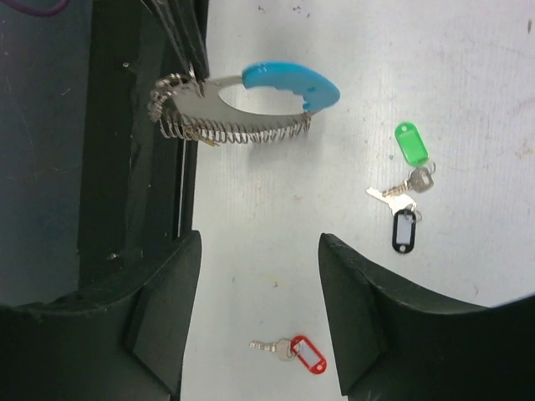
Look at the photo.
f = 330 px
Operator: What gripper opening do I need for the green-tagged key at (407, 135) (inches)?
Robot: 0.9 in
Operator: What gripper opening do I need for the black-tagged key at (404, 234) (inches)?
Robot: 0.9 in
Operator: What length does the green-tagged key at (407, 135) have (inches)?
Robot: 2.0 in
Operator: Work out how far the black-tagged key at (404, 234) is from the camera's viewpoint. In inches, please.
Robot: 13.7 in
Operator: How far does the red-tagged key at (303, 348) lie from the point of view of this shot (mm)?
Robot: 368 mm
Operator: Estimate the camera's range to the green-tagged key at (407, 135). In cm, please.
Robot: 34.8 cm
